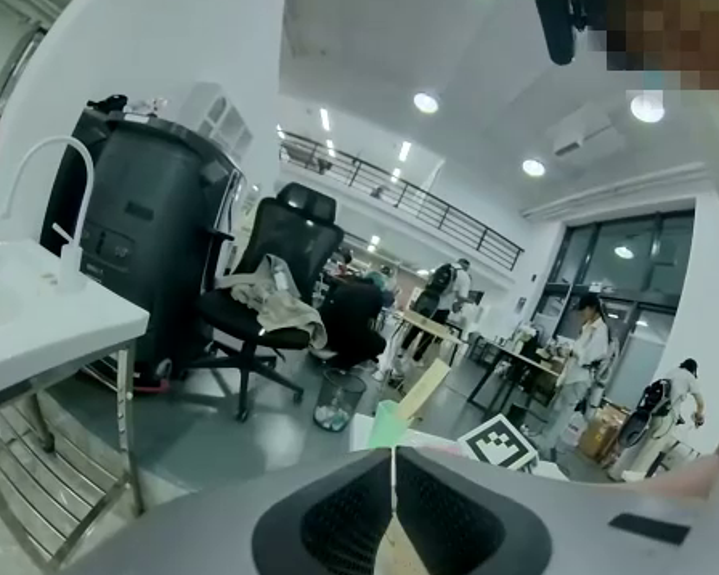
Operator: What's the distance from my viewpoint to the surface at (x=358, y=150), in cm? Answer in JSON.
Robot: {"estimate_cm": 664}
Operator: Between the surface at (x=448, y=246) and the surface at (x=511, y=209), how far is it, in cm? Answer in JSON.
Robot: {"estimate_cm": 240}
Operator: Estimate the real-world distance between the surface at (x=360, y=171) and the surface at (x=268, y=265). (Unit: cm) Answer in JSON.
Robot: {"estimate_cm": 616}
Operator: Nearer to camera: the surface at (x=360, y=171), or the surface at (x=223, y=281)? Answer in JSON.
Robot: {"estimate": "surface at (x=223, y=281)"}
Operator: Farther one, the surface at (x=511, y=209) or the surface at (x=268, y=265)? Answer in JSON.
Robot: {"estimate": "surface at (x=511, y=209)"}
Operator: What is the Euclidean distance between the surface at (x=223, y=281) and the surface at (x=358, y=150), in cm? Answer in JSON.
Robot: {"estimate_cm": 670}
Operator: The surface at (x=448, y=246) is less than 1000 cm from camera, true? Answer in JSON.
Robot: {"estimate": true}
